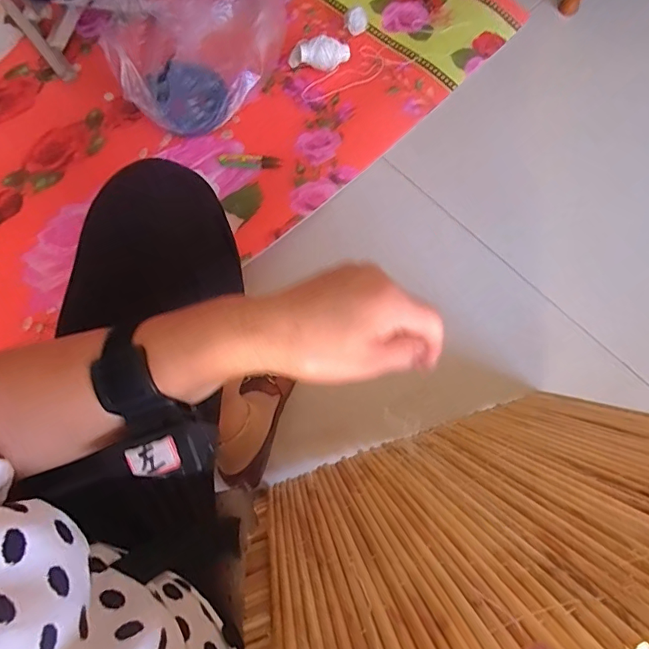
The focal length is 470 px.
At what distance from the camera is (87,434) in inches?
11.97

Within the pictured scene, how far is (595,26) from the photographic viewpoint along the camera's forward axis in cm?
107.1

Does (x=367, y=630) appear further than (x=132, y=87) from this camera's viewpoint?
No

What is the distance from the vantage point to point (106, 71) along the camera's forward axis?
1.006 meters

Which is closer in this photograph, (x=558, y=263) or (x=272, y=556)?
(x=272, y=556)

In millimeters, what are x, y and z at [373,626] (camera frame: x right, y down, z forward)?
(34, 209, 324)

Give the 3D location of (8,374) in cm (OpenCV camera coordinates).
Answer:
(-19.8, 3.1, 29.3)

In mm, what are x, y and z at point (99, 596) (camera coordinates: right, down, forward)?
(-144, 174, 299)

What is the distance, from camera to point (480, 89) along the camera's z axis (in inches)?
37.41

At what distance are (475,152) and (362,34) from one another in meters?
0.374

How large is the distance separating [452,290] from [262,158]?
445 mm

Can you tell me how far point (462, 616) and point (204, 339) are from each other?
24.7 centimetres

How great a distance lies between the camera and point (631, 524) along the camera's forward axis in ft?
1.130

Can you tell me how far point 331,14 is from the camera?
41.90 inches

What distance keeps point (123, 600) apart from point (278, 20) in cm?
109.0

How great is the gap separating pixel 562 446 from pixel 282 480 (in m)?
0.390

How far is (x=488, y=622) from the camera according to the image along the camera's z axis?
295 millimetres

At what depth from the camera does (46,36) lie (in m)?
1.027

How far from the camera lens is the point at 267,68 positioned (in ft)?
3.223

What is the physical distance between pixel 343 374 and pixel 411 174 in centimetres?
71.1

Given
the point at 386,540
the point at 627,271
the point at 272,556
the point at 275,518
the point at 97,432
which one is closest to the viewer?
the point at 97,432

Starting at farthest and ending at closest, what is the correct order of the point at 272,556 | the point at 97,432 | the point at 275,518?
the point at 275,518 > the point at 272,556 > the point at 97,432
